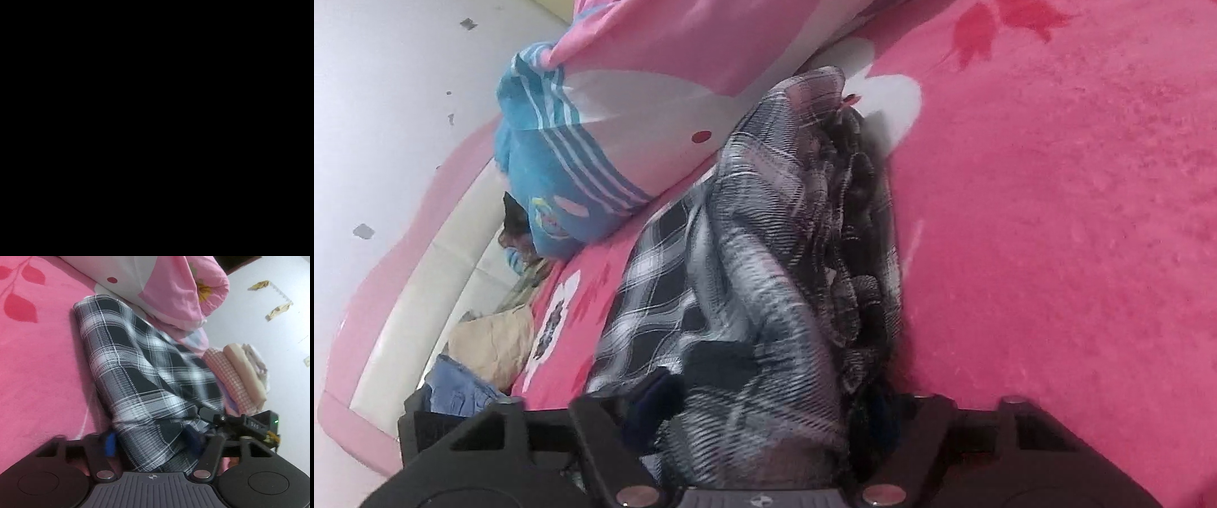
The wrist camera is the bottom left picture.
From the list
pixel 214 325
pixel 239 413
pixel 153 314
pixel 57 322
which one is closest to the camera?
pixel 57 322

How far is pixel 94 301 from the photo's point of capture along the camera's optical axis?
184 mm

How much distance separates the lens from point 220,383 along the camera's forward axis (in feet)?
1.917

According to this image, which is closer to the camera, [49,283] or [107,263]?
[49,283]

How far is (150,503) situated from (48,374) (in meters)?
0.129

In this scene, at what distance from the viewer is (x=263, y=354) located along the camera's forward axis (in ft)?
4.323

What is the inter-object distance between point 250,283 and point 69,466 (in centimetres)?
229.2

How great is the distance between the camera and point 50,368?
12.5 cm

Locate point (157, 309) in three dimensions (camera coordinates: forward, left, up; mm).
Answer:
(410, -7, 195)

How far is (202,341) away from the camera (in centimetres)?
76.1

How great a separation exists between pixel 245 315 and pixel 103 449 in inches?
75.30

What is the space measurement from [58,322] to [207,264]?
20.80 inches

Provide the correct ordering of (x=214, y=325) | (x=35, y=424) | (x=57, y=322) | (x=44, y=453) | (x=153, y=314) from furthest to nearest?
(x=214, y=325) → (x=153, y=314) → (x=57, y=322) → (x=35, y=424) → (x=44, y=453)

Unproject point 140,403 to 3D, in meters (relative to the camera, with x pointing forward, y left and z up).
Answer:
(0.133, 0.012, -0.018)

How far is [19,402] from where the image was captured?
0.086m

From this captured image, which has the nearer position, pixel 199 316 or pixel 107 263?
pixel 107 263

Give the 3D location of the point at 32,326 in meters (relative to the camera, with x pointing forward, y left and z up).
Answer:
(0.125, 0.126, 0.059)

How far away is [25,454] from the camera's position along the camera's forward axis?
7.2 cm

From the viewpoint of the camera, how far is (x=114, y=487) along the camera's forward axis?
50 mm

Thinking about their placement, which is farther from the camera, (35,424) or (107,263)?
(107,263)

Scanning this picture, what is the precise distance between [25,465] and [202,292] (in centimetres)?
68.0

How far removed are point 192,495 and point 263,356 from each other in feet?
5.476

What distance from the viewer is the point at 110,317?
18.2 cm
